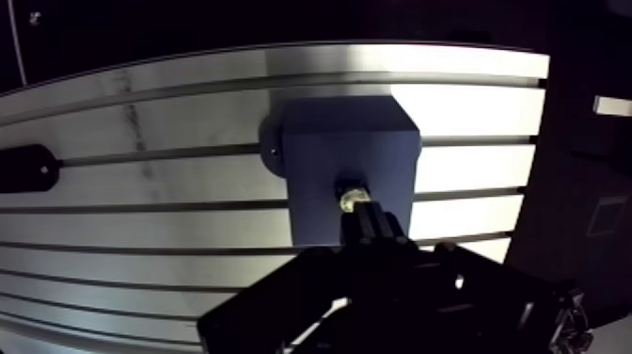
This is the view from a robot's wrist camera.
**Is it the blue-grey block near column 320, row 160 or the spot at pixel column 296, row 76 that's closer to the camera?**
the blue-grey block near column 320, row 160

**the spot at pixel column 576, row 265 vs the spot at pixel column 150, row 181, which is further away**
the spot at pixel column 576, row 265

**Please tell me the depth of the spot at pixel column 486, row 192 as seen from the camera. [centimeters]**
~29.1 centimeters

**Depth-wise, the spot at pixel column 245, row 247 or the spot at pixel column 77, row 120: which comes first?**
the spot at pixel column 77, row 120

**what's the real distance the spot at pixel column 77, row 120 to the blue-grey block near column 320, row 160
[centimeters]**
~20.9 centimeters

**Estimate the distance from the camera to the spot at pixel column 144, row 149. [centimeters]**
~26.9 centimeters

